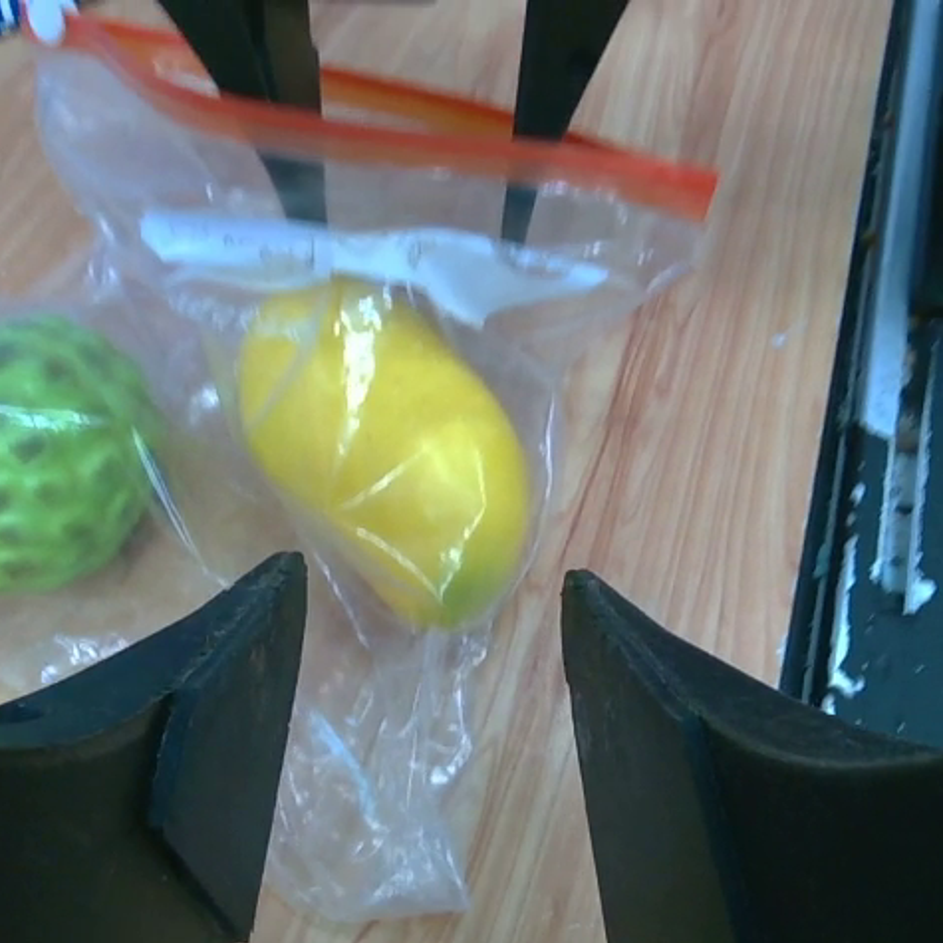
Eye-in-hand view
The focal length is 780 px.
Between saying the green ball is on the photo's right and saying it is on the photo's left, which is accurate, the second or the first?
The second.
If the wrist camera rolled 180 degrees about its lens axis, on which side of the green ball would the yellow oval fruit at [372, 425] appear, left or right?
Left.
